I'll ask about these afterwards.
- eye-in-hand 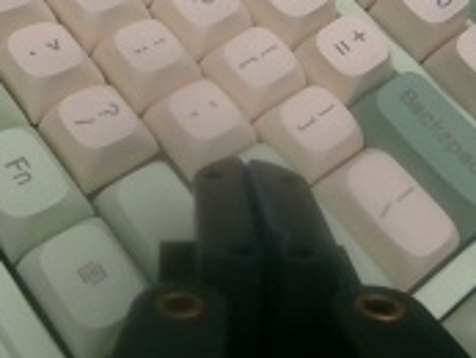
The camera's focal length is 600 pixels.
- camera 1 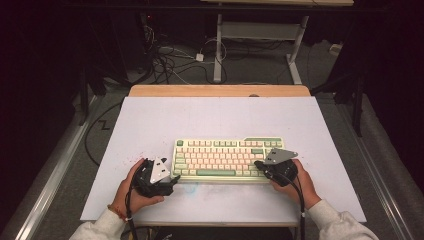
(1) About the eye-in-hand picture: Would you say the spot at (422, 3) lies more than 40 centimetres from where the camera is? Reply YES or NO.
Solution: NO.
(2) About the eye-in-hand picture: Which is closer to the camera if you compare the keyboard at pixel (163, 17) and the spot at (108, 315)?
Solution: The spot at (108, 315).
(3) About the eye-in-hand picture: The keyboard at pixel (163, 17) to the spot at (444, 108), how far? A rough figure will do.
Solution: 6 centimetres.
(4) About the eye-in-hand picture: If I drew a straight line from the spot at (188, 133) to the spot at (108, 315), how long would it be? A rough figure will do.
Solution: 4 centimetres.
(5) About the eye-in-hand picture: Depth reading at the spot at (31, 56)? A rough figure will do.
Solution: 12 centimetres.
